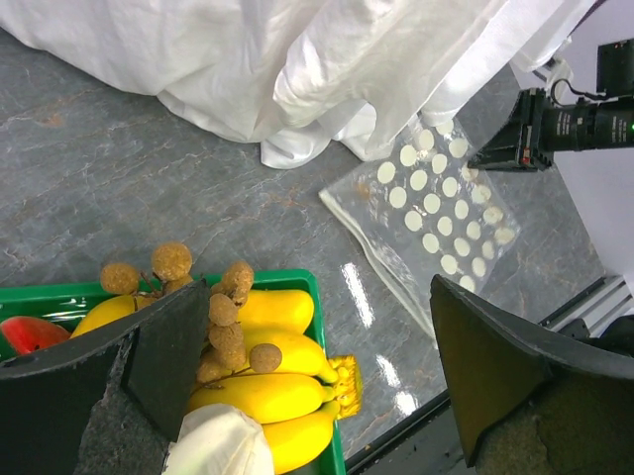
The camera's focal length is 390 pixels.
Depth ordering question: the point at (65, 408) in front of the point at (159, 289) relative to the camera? yes
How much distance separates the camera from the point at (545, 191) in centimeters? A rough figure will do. 75 cm
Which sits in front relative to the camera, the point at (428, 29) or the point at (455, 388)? the point at (455, 388)
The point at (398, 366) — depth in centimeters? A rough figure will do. 49 cm
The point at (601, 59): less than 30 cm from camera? no
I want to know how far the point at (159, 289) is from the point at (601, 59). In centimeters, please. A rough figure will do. 51 cm
